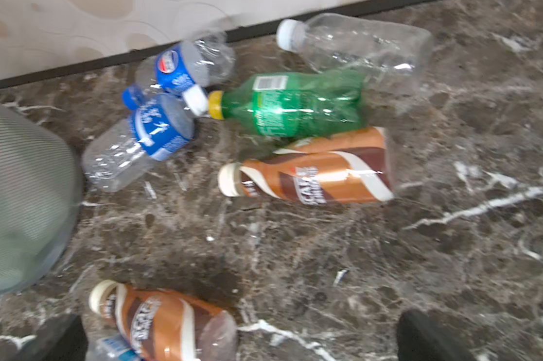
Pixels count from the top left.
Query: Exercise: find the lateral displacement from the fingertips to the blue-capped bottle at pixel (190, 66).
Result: left by 5.3 centimeters
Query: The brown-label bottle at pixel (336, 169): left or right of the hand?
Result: right
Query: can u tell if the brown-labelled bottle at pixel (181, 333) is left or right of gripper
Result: left
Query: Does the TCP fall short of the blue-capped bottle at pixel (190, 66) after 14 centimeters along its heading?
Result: yep
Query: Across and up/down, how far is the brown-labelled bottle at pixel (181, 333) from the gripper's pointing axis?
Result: left by 4.5 centimeters; down by 15.9 centimeters
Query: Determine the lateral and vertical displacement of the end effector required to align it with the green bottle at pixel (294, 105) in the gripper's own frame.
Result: right by 5.4 centimeters; down by 2.0 centimeters
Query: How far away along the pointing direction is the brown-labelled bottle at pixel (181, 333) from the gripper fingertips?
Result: ~10.9 centimeters
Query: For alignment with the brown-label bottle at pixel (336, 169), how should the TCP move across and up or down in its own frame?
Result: right by 8.0 centimeters; down by 4.9 centimeters
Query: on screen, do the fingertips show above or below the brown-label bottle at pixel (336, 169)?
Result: below
